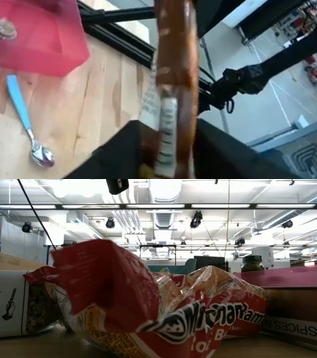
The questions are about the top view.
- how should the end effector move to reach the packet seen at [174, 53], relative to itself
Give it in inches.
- 0.0 inches right, 1.4 inches up, 0.6 inches back
